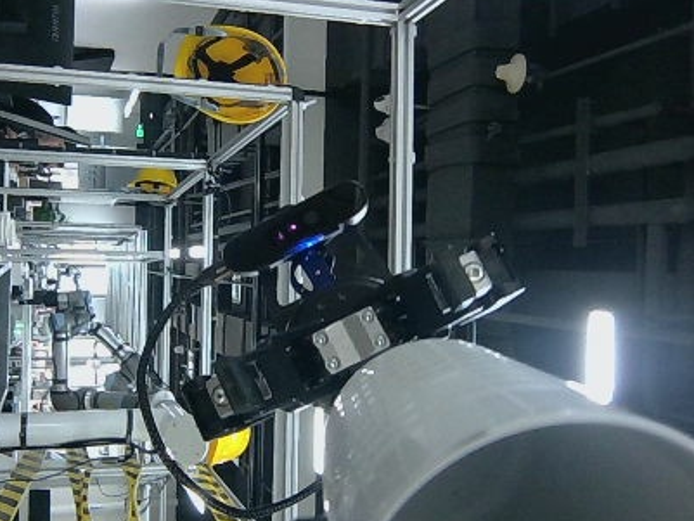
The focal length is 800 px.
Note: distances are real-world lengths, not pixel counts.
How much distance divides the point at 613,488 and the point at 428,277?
18.0cm

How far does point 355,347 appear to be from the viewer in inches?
14.00

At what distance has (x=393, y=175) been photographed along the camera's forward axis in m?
1.39

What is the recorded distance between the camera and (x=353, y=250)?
1.527ft

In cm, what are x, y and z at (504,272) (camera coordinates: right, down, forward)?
(6.5, 0.5, 33.9)

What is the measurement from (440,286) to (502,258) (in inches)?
1.10

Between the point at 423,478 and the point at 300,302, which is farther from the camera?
the point at 300,302

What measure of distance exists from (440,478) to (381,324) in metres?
0.15

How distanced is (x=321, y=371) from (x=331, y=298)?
5.7cm

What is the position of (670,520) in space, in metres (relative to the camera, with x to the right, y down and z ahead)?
(0.063, 0.051, 0.161)

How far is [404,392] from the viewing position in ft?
0.52

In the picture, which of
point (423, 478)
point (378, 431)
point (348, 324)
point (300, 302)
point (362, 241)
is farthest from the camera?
point (362, 241)

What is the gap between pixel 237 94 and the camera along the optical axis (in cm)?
181.4

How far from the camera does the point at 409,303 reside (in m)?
0.36

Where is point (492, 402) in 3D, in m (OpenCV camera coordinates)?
(0.024, 0.024, 0.135)

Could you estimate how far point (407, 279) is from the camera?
0.36 metres

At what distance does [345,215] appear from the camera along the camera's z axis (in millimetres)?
434

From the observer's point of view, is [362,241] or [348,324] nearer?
[348,324]

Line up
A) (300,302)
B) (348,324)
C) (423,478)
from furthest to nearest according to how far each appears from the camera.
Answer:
(300,302)
(348,324)
(423,478)

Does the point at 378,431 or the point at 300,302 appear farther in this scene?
the point at 300,302

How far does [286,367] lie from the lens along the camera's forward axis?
13.69 inches

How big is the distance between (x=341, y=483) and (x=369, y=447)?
0.034ft
